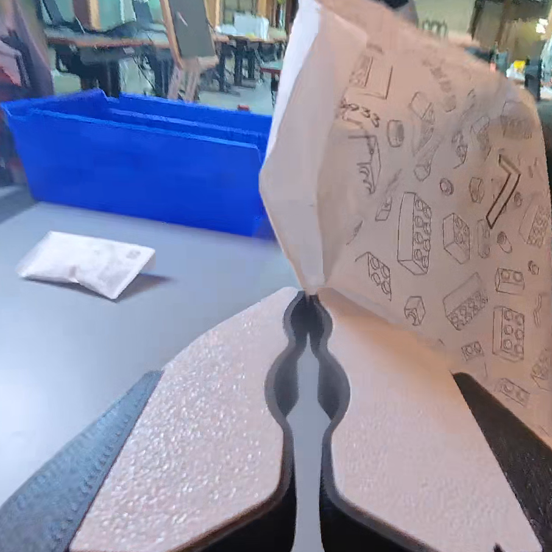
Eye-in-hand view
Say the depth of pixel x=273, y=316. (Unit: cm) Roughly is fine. 11
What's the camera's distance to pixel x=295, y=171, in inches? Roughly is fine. 4
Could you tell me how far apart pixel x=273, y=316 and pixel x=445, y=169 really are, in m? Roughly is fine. 0.06
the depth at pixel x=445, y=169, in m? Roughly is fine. 0.13
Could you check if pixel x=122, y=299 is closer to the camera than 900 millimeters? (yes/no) Yes.
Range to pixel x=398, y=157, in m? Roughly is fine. 0.12
